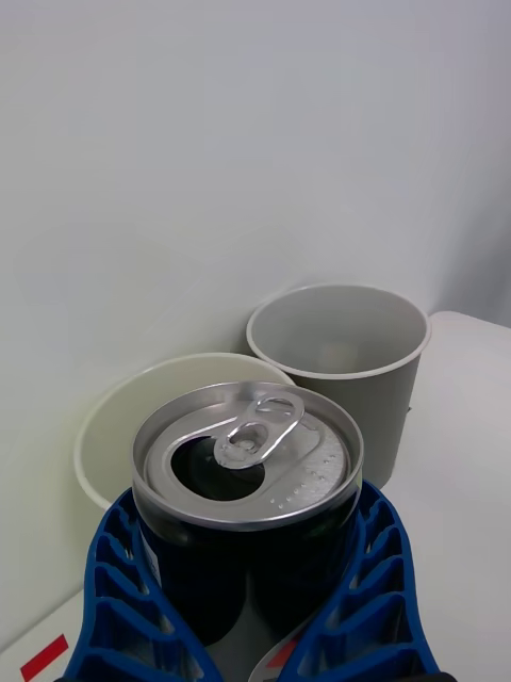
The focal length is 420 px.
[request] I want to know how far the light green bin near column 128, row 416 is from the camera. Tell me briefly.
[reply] 43.7 centimetres from the camera.
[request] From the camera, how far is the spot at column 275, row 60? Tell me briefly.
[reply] About 43.1 centimetres.
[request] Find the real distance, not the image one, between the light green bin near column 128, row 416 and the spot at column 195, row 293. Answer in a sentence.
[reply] That's roughly 14.9 centimetres.
